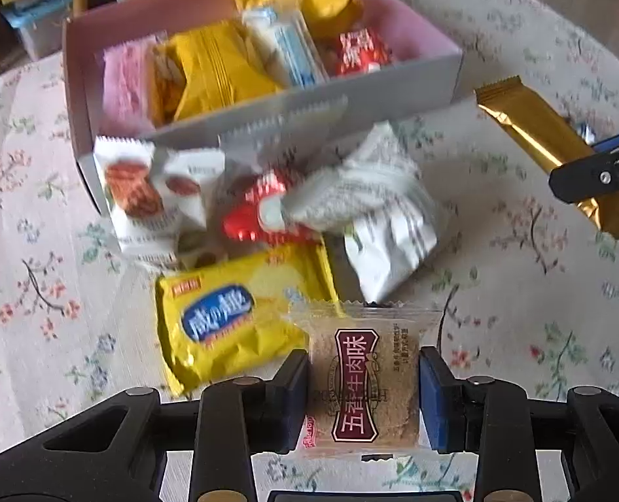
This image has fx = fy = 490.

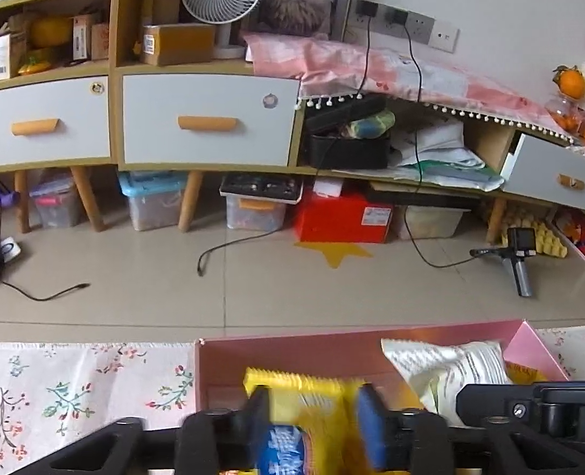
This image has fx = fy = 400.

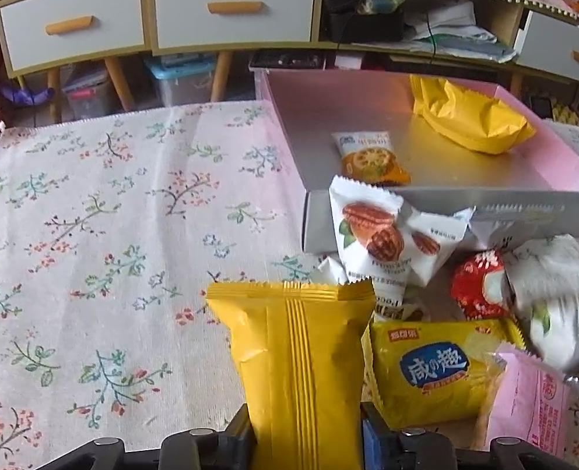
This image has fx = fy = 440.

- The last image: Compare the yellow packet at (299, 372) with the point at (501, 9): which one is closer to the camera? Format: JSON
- {"result": "yellow packet at (299, 372)"}
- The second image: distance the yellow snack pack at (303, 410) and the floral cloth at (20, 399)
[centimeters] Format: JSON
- {"result_cm": 21.7}
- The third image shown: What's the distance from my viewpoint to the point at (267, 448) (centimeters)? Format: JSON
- {"result_cm": 11.0}
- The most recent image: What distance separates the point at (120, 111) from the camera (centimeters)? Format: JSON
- {"result_cm": 110.7}
